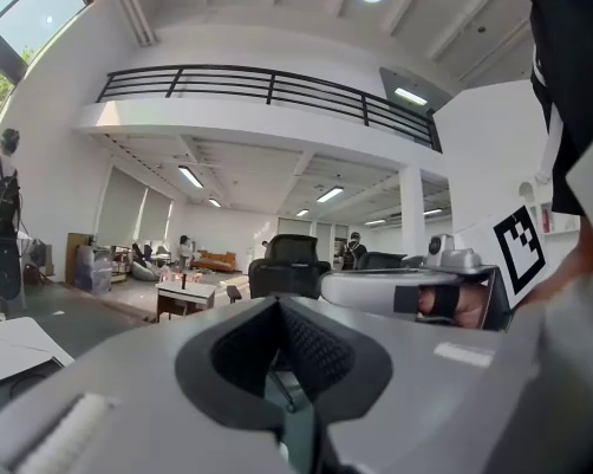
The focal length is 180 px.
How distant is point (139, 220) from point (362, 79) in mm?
6122

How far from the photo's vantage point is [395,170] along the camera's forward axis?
9.717 ft

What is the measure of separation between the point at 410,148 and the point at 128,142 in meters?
4.905

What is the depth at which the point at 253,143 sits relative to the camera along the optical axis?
229.3 cm

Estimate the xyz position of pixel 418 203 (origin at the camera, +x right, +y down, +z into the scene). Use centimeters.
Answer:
(175.9, -42.2, 229.7)

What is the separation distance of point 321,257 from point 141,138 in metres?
6.532

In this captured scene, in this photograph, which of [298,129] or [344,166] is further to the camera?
[344,166]

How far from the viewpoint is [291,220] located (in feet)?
23.319

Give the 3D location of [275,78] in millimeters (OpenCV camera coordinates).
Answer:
(-263, -2403, 2073)

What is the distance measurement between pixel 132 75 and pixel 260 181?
3.398 meters

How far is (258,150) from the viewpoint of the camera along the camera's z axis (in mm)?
2640

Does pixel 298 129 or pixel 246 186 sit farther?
pixel 246 186

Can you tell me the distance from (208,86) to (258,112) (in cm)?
104.3

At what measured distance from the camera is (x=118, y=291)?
7.815ft

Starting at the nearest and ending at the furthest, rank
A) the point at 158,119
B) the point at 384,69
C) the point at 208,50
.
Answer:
1. the point at 158,119
2. the point at 208,50
3. the point at 384,69

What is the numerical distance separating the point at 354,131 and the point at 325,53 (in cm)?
196.0

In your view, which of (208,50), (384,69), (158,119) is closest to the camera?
(158,119)

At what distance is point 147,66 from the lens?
1603mm

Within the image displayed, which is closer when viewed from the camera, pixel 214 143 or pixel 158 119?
pixel 158 119

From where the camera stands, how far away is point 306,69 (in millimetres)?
2204

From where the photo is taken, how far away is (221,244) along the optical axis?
6.468 meters

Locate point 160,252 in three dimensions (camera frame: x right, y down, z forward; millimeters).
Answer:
(-4365, 630, 4850)

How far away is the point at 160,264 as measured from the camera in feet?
15.142
